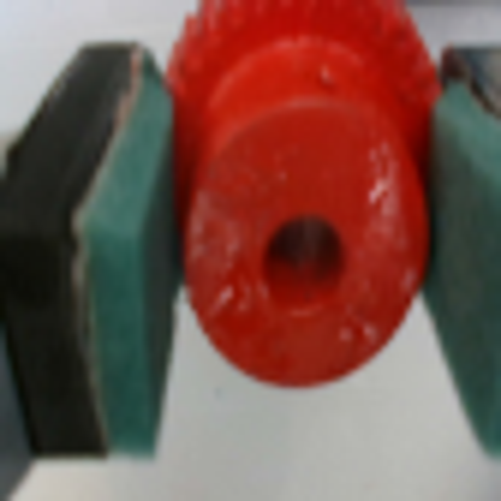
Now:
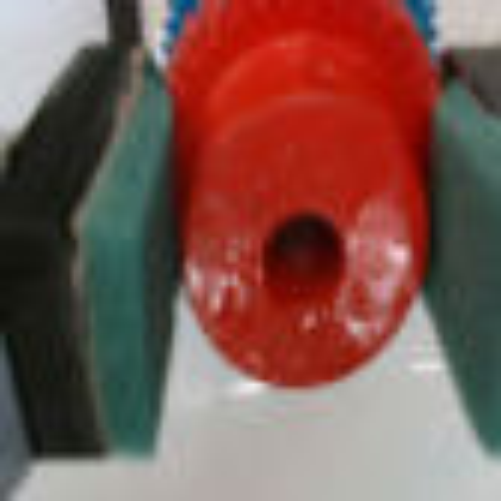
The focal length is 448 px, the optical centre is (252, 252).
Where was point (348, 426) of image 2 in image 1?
[371, 439]
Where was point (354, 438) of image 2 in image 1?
[377, 449]
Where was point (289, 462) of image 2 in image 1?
[315, 475]
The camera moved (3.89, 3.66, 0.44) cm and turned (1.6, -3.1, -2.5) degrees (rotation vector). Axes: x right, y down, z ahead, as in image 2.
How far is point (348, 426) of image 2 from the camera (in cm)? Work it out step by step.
In image 1: (371, 439)
Lens distortion: too large to triangulate
Depth ≈ 37.1 cm
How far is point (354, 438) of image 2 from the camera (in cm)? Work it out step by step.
In image 1: (377, 449)
Lens distortion: too large to triangulate
Depth ≈ 37.5 cm
